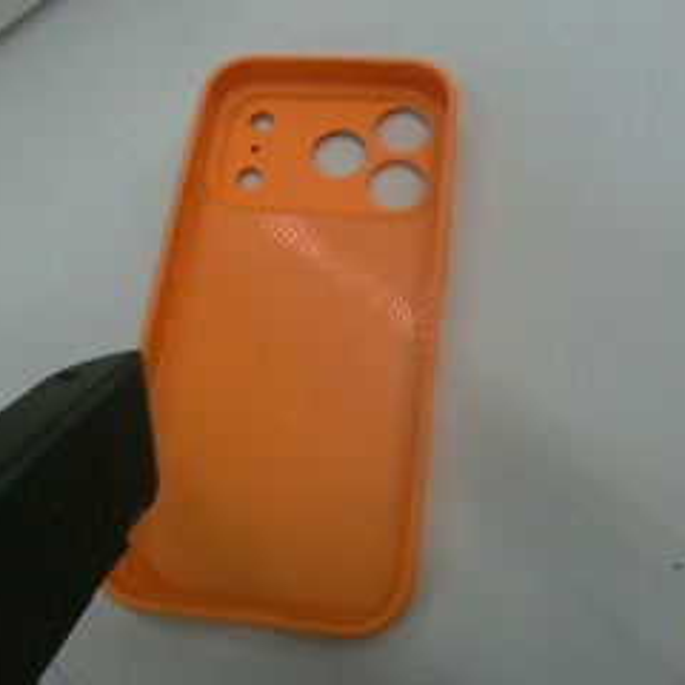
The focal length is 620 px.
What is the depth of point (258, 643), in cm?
14.3
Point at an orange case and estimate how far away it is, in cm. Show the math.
Location: (295, 295)
Opposite edges: (255, 624), (330, 58)
Size in the image = √((330 − 255)² + (624 − 58)²) = 571 px
Actual size ≈ 16.1 cm
Depth = focal length × actual size ÷ size in the image = 620 × 16.1 ÷ 571 = 17.5 cm
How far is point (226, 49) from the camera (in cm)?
20.3
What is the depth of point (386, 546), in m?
0.148
